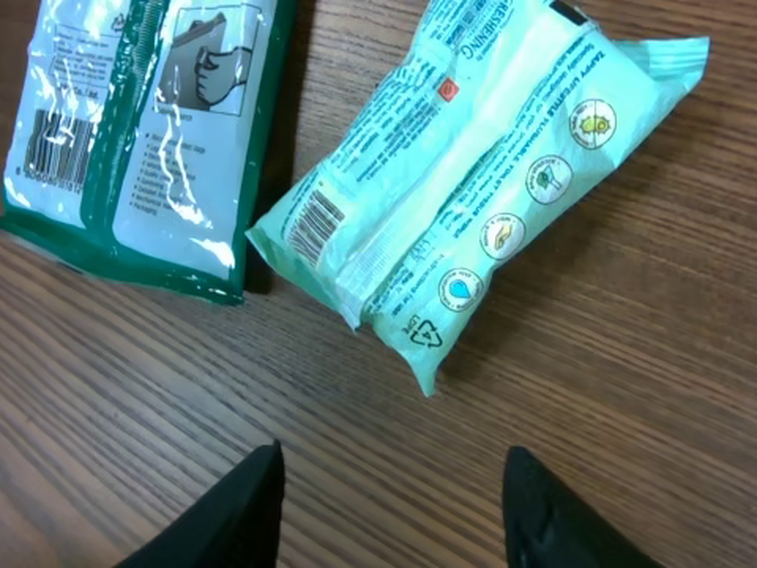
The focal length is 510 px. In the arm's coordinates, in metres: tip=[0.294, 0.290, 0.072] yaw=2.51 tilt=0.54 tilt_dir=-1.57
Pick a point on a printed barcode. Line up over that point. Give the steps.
Printed barcode: pixel (322, 215)
Going straight down, the gripper lands at: (476, 386)
Offset right in the image: about -0.042 m
Offset up in the image: about 0.056 m
Image right, in the arm's axes = (cos(yaw), sin(yaw)) = (cos(2.51), sin(2.51)) = (-0.807, 0.590)
Image up, in the arm's axes = (-sin(yaw), cos(yaw)) = (-0.590, -0.807)
Move = offset right * image right + offset up * image up = -0.042 * (-0.807, 0.590) + 0.056 * (-0.590, -0.807) = (0.001, -0.070) m
Target = tip + move = (0.294, 0.290) + (0.001, -0.070) = (0.295, 0.220) m
Length of the move = sqrt(0.001^2 + (-0.070)^2) = 0.070 m
Already lined up (within 0.02 m)? 0.070 >= 0.02, so no
